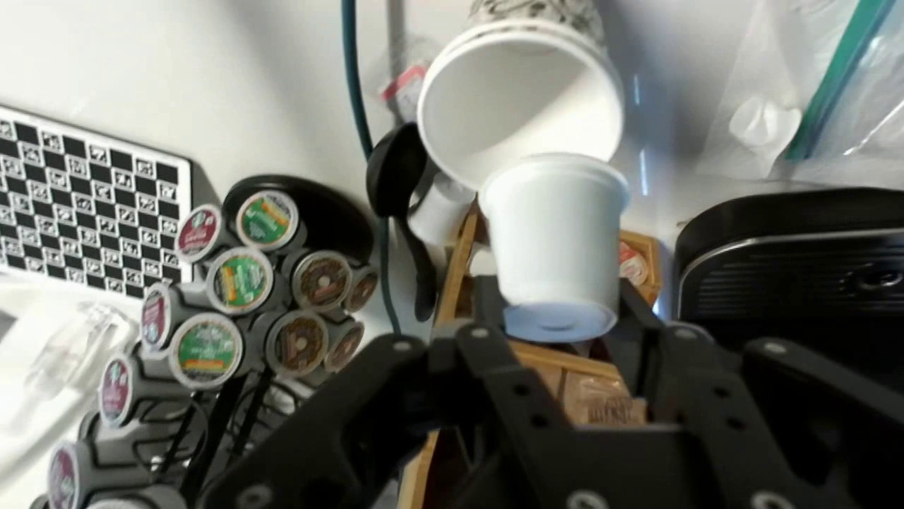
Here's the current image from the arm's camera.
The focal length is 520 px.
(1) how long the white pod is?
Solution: approximately 59 millimeters
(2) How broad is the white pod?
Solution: approximately 39 millimeters
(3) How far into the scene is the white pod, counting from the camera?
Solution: approximately 153 millimeters
